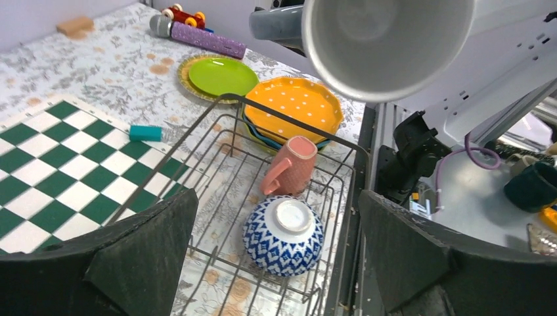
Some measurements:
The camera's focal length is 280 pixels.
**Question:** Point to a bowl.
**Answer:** column 284, row 234

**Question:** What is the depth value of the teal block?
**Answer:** 18.7 in

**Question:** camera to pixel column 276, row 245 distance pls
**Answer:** 13.7 in

